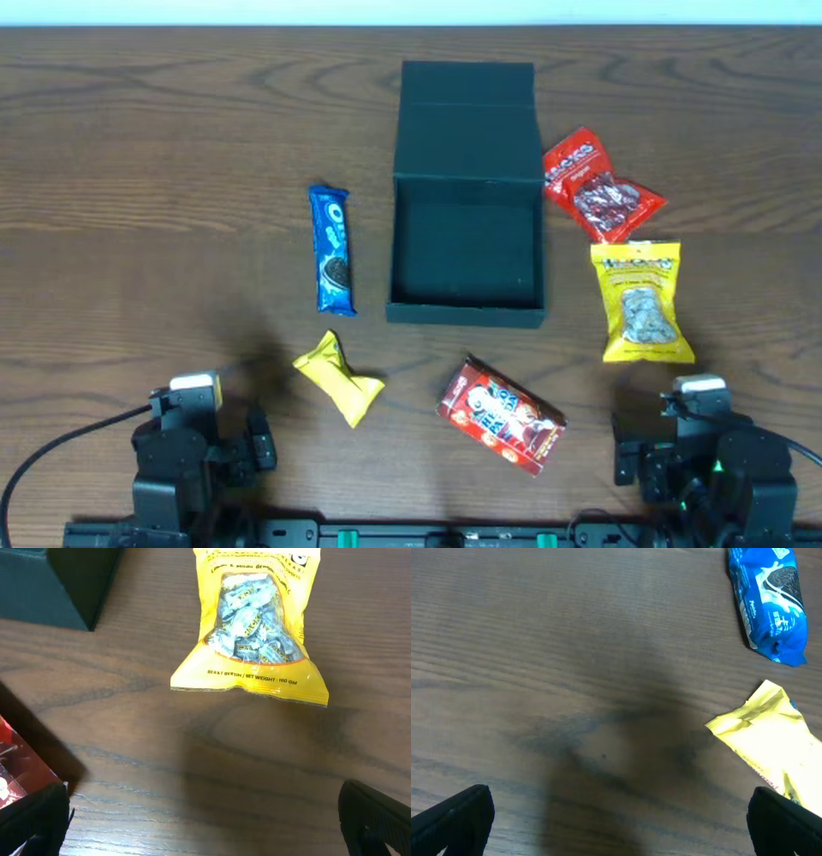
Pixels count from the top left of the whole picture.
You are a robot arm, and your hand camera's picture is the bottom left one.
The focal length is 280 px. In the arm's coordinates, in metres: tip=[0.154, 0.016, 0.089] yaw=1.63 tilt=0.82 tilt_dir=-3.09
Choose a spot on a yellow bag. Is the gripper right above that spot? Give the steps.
Yellow bag: pixel (254, 629)
Where the gripper would land: (197, 808)
Offset right in the picture ≈ 0.039 m
Offset up in the picture ≈ 0.121 m
Picture right, in the arm's axes = (cos(yaw), sin(yaw)) = (cos(1.63), sin(1.63)) = (-0.059, 0.998)
Picture up, in the arm's axes = (-sin(yaw), cos(yaw)) = (-0.998, -0.059)
Move = offset right · picture right + offset up · picture up = 0.039 · (-0.059, 0.998) + 0.121 · (-0.998, -0.059) = (-0.123, 0.032) m
New position = tip + move = (0.154, 0.016) + (-0.123, 0.032) = (0.031, 0.048) m
Distance to move = √((-0.123)² + 0.032²) = 0.127 m
Lined up (within 0.02 m)? 0.127 ≥ 0.02, so no
